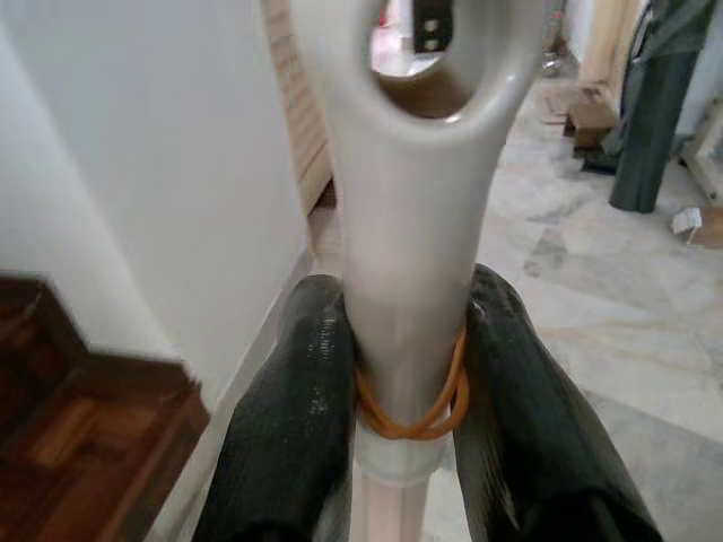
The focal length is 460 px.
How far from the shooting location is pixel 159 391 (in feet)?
2.634

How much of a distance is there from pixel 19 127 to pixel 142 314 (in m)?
0.307

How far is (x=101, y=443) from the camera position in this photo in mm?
761

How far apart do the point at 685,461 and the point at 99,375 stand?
3.471ft

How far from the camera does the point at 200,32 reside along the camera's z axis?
75.9 cm

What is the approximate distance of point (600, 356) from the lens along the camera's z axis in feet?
3.335

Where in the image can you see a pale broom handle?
(407,226)

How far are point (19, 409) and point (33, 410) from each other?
0.075 feet

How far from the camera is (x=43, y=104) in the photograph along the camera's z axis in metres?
0.487

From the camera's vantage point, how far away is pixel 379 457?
9.3 cm

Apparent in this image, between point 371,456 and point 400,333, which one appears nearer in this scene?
point 400,333

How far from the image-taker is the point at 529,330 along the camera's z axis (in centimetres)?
7.6

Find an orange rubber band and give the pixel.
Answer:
[407,431]

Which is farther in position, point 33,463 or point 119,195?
point 33,463

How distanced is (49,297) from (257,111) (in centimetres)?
50.9

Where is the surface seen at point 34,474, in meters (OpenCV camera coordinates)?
(-0.528, 0.328, 0.736)

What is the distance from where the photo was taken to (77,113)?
52.1cm

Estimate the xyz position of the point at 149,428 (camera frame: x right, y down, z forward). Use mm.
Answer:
(-361, 266, 771)
